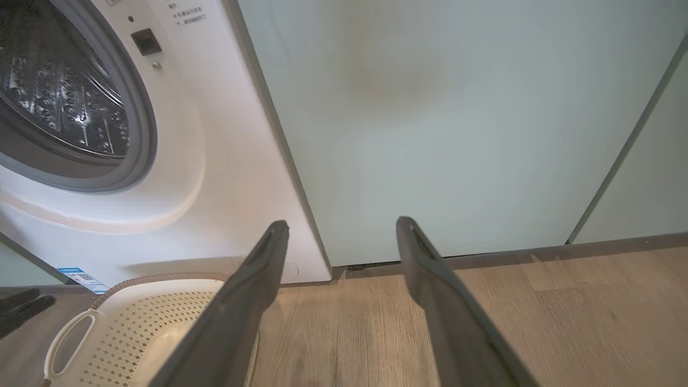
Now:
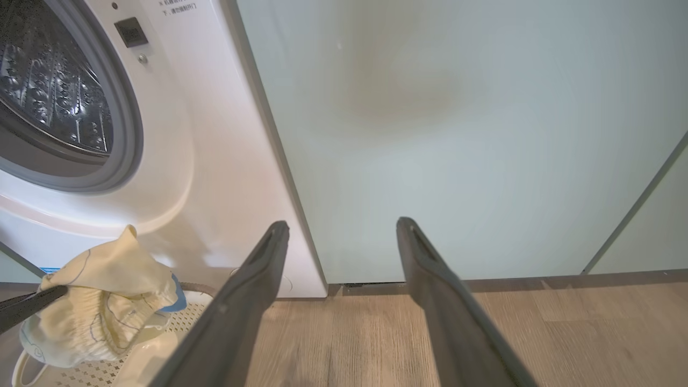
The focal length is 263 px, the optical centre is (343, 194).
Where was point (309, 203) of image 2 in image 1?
[311, 190]
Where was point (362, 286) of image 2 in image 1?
[363, 269]
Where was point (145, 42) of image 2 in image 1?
[159, 50]
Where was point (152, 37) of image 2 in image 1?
[165, 45]
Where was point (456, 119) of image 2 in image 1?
[438, 106]
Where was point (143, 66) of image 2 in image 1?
[157, 72]
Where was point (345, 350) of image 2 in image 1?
[351, 327]
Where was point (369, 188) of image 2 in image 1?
[365, 173]
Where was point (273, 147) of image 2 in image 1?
[277, 139]
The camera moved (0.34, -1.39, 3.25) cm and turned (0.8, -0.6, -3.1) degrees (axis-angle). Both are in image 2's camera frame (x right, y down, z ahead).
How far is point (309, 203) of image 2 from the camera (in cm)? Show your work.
Match in image 1: (311, 190)
Lens distortion: small
Without the rotation = (311, 190) rotated by (-0.8, 0.6, 3.1) degrees = (314, 192)
Parallax in y = 192 − 203 = -11 px
Pixels from centre = 192 − 194 = -2 px
Depth = (focal length × move down − pixels from centre × move ahead) / parallax = (263 × (-1.39) − (-2) × 3.25) / (-11) = (-365.57 − (-6.5)) / (-11) = -359.07 / (-11) = 32.6 cm
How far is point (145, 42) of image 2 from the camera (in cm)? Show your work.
Match in image 1: (159, 50)
Lens distortion: too large to triangulate
Estimated depth ≈ 22.7 cm
